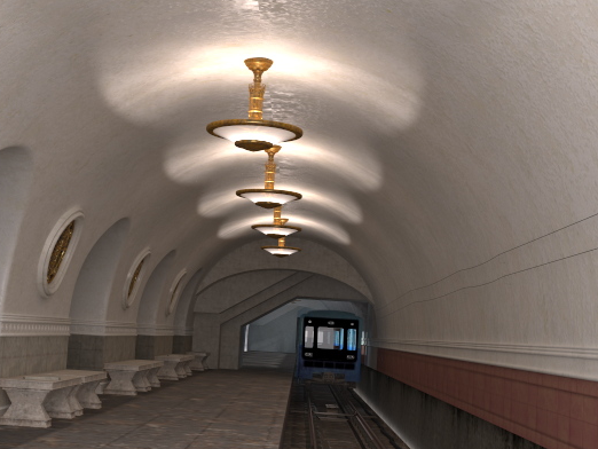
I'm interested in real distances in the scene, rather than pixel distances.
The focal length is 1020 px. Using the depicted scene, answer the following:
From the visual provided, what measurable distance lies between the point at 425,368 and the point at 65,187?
8987 mm

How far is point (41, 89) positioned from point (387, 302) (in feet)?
57.1

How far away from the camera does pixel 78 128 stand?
34.9 feet

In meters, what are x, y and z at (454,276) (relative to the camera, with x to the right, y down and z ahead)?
(2.18, 0.74, 14.54)

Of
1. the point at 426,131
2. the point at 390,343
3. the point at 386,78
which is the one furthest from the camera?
the point at 390,343

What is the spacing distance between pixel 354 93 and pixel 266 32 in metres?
1.83

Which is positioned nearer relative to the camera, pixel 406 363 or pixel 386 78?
pixel 386 78

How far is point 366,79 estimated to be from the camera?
1043cm

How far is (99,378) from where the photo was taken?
13.6m

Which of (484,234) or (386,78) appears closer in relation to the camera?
(386,78)

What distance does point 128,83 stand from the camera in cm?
1032

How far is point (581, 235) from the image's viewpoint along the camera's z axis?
8077mm

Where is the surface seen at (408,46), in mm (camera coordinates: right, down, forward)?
(925, -1517, 8775)

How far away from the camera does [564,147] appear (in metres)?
7.66

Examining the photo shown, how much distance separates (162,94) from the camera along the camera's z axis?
11.3 m

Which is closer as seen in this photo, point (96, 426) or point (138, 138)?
point (96, 426)

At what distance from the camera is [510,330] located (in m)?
11.2

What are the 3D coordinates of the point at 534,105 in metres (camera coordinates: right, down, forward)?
(1.74, -0.88, 7.73)

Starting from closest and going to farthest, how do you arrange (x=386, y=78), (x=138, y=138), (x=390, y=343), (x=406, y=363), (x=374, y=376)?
(x=386, y=78) < (x=138, y=138) < (x=406, y=363) < (x=390, y=343) < (x=374, y=376)

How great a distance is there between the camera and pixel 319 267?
29.7 m

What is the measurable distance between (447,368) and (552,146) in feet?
27.9

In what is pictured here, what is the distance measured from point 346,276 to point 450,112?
20104mm

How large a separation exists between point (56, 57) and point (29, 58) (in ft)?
1.31
